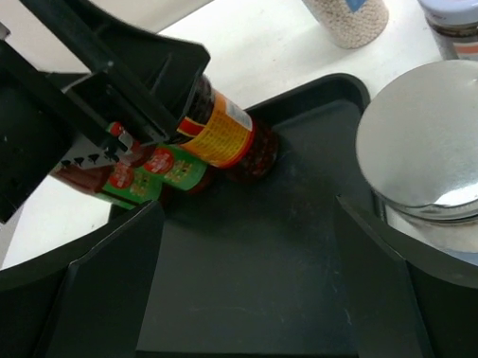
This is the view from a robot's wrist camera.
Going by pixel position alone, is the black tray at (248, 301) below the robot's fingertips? yes
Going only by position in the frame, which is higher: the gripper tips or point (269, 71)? point (269, 71)
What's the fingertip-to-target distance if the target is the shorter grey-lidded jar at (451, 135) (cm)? 7.9 cm
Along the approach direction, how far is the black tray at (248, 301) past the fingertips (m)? 0.030 m
